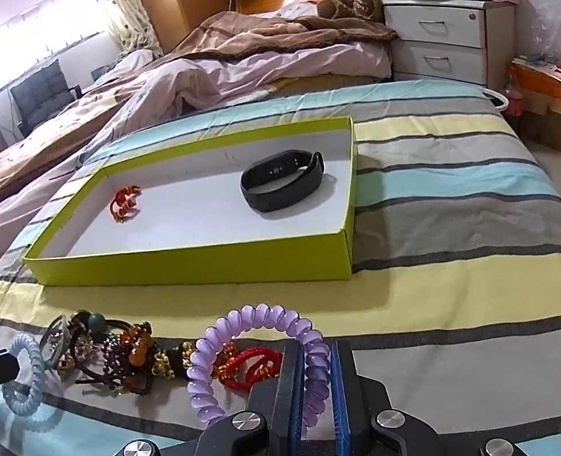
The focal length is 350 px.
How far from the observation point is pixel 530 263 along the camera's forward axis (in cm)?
15.9

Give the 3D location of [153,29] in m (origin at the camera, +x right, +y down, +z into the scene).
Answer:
(-1.087, -1.670, 2.469)

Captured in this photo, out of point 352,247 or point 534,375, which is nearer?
point 534,375

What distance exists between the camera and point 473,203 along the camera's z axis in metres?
0.205

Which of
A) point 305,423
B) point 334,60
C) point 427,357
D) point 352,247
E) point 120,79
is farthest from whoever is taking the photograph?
point 120,79

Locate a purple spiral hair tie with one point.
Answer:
[225,338]

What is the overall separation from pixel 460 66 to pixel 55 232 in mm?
1251

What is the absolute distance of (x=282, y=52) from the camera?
1.075 m

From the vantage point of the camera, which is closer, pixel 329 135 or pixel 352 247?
pixel 352 247

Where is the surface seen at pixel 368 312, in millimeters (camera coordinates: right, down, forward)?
(44, 42, 169)

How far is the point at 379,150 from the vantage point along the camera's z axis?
29.1 centimetres

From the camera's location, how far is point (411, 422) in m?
0.070

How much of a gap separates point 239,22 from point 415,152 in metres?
2.021

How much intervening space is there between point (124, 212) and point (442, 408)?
0.302 m

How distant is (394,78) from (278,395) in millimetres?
1408

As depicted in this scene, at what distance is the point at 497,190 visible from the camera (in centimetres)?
21.0

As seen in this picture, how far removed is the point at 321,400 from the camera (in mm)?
114

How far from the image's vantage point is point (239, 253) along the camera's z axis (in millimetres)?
188
